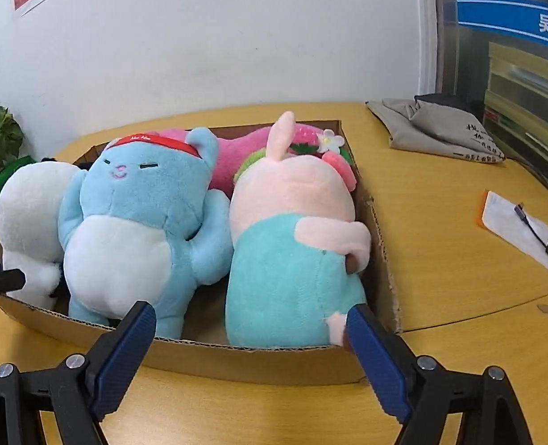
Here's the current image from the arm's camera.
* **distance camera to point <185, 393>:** 17 centimeters.
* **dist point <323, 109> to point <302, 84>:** 13 centimeters.
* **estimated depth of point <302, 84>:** 78 centimeters.
